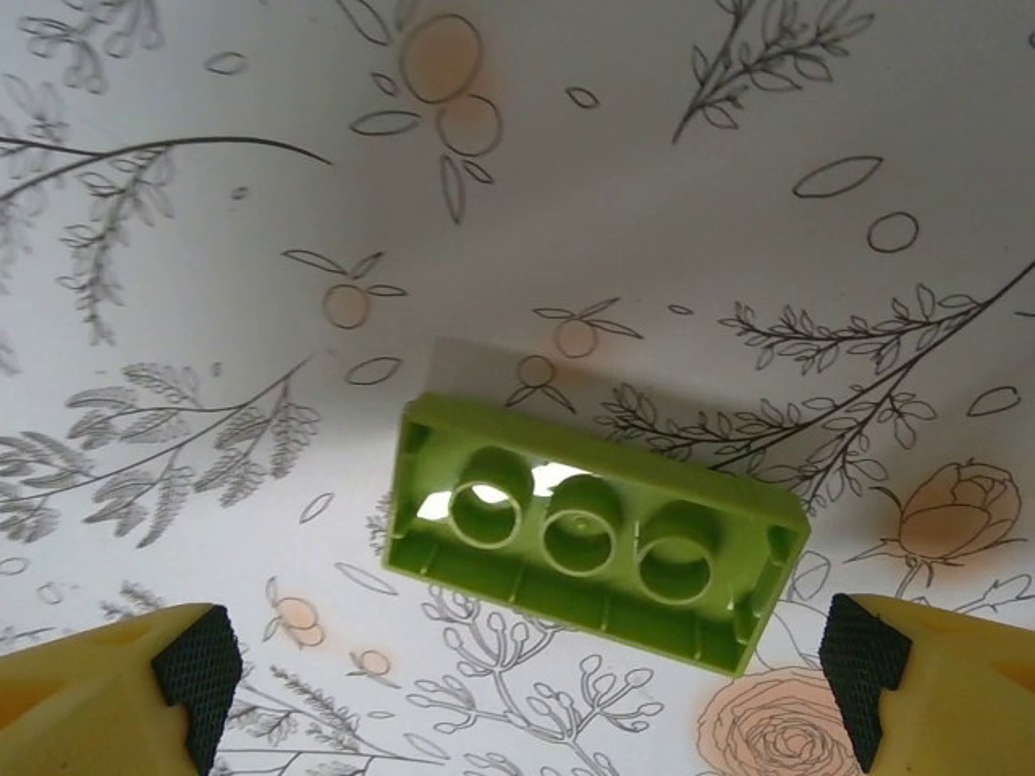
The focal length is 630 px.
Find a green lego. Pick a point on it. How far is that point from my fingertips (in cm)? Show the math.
Where the fingertips would meet: at (530, 628), depth ≈ 9.3 cm
Green lego: at (631, 545), depth ≈ 10.8 cm
Ahead = object depth - fingertip depth = 10.8 - 9.3 = 1.5 cm
Right of the fingertips ≈ 1.8 cm
Down from the fingertips ≈ -0.9 cm
Straight-line distance = √(ahead² + right² + down²) = √(1.5² + 1.8² + (-0.9)²) = 2.5 cm
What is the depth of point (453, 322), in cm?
10.6
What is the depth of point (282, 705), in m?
0.152
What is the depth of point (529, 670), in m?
0.131
